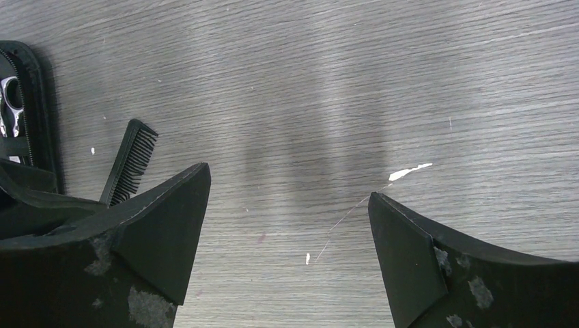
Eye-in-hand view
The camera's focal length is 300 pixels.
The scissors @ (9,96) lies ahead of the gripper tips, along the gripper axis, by 10 centimeters.
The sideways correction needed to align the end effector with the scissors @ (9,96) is 22 centimeters to the left.
